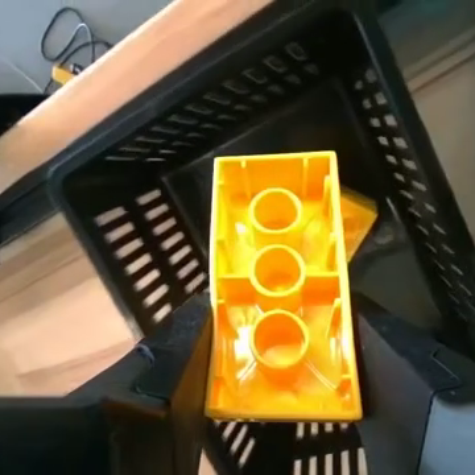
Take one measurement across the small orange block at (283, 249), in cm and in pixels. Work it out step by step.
Physical size ≈ 6.1 cm
Edges: (283, 155), (283, 420)
Size in the image = 420 − 155 = 265 px
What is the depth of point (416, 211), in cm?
14.6
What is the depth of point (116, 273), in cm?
15.1
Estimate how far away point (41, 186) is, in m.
0.190
